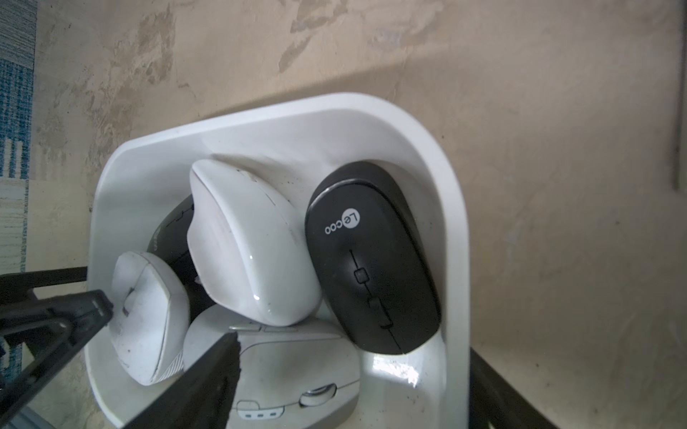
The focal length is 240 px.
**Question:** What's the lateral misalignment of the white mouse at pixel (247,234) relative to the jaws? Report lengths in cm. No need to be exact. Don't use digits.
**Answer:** left: five centimetres

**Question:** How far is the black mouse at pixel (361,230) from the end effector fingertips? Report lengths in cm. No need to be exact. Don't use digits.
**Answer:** five centimetres

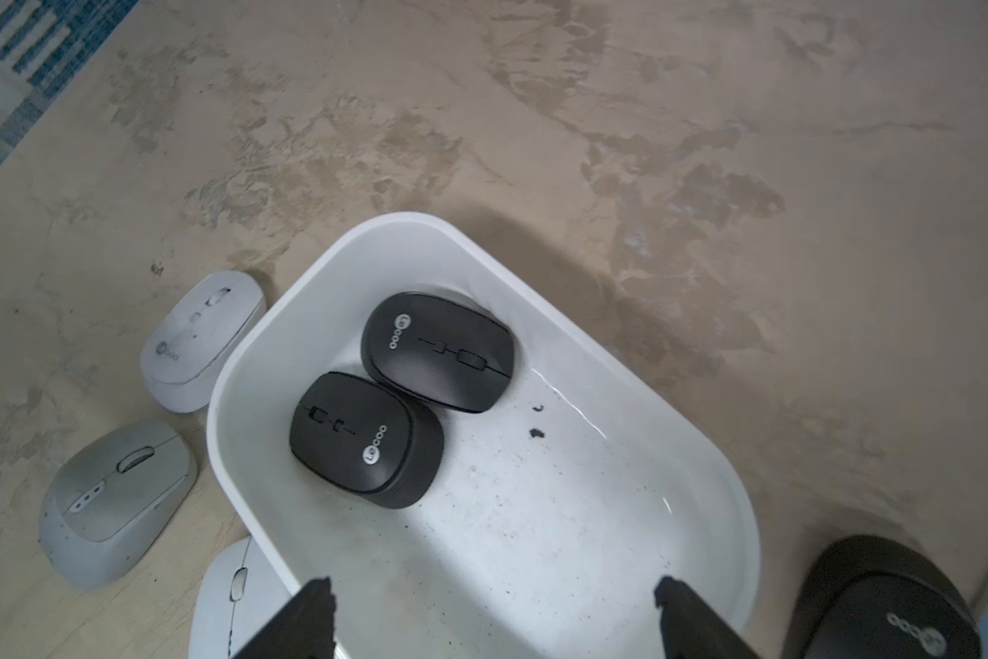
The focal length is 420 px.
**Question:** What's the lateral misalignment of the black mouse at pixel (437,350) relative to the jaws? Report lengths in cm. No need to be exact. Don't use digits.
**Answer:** left: four centimetres

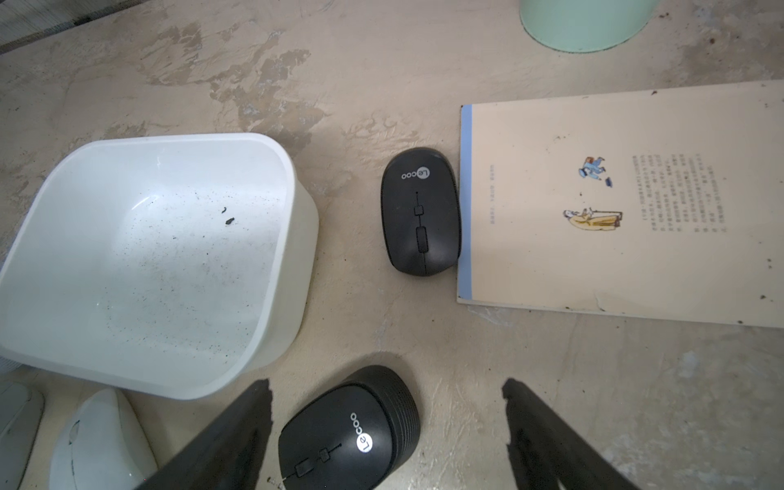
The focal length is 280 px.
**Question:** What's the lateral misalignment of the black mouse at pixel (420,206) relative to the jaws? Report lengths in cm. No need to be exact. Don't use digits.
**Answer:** right: two centimetres

